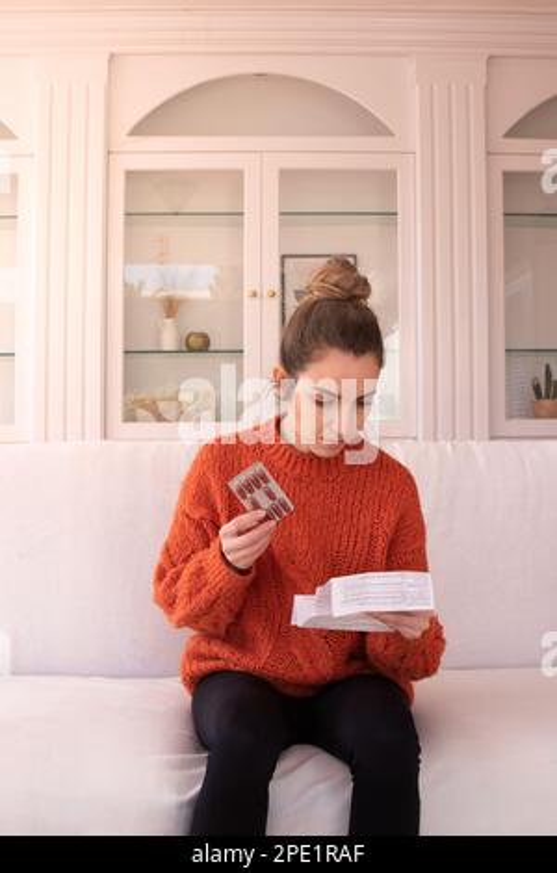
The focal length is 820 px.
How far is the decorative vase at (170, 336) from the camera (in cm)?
292.4
